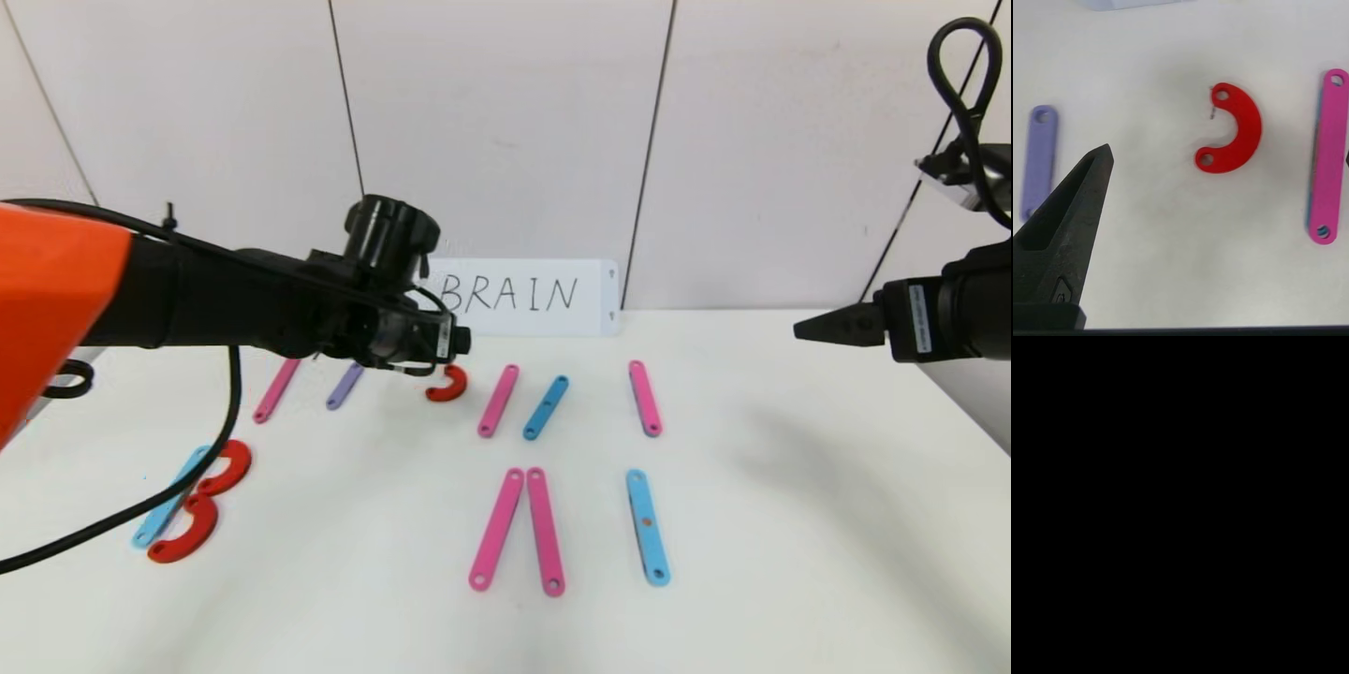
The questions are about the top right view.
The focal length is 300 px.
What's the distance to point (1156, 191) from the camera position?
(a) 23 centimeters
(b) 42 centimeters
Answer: a
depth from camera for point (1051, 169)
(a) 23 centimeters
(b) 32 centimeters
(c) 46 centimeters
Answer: a
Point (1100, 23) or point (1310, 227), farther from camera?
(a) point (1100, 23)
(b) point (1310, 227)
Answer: a
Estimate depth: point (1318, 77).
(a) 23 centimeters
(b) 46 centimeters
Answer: a
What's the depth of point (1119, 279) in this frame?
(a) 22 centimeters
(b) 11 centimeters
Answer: a
